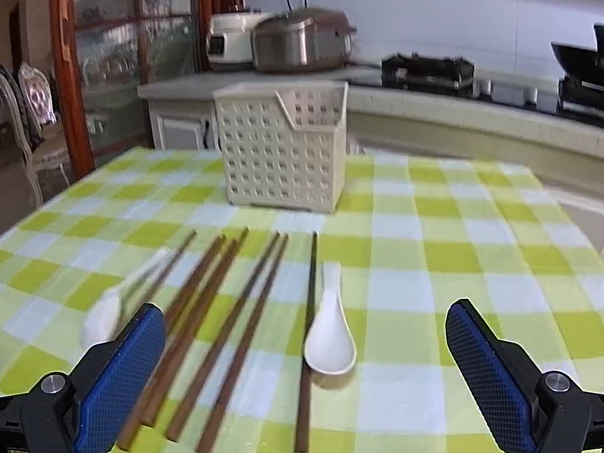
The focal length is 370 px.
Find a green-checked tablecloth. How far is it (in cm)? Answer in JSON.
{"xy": [454, 262], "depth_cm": 34.5}
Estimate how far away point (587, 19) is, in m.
0.77
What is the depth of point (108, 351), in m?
0.08
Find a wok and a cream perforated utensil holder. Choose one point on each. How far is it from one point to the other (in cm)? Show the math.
Wok: pixel (602, 66), depth ~ 54.0 cm
Cream perforated utensil holder: pixel (285, 149), depth ~ 41.8 cm
Difference across the image ~ 68.8 cm
Depth difference = 54.0 - 41.8 = 12.2 cm
Distance = sqrt(difference across the image**2 + depth difference**2) = sqrt(68.8**2 + 12.2**2) = 69.9 cm
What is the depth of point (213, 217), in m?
0.45
